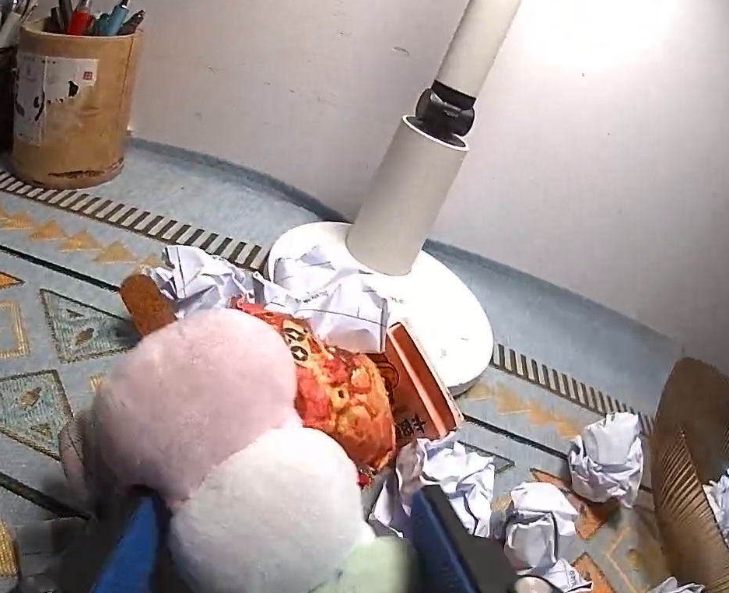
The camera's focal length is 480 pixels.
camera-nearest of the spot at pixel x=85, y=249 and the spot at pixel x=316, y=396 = spot at pixel x=316, y=396
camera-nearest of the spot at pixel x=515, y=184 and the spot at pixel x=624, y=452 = spot at pixel x=624, y=452
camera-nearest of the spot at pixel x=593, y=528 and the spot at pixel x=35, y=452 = spot at pixel x=35, y=452
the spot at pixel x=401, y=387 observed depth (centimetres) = 21
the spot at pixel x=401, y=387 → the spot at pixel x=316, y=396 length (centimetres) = 7
